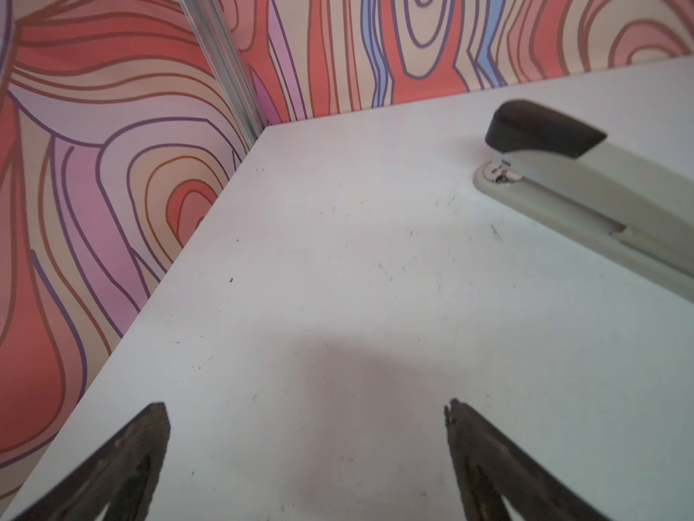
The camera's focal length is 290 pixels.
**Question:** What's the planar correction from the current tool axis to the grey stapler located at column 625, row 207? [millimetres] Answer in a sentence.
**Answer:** To line the gripper up with the grey stapler located at column 625, row 207 in its own frame, it should move 177 millimeters right and 38 millimeters up.

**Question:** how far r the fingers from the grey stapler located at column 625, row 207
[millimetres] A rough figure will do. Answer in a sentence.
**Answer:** The grey stapler located at column 625, row 207 is located 203 millimeters from the end effector's fingertips.

